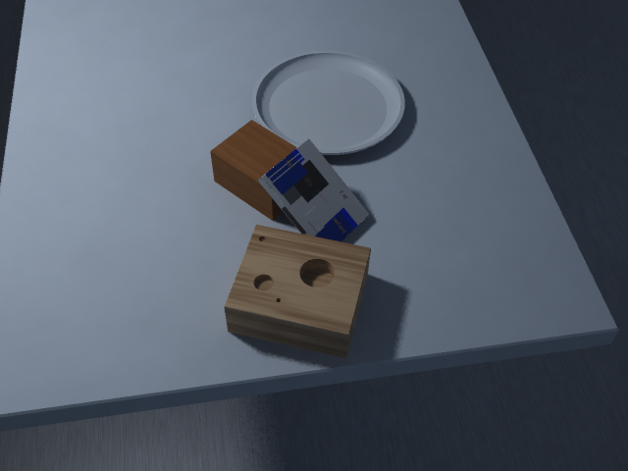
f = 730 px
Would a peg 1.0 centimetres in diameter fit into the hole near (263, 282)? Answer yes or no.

yes

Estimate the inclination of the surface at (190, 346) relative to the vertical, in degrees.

90°

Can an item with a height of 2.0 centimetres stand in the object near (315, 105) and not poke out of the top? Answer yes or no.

no

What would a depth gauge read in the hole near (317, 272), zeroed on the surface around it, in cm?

1.4 centimetres

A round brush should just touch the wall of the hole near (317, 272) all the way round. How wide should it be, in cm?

3.2 centimetres

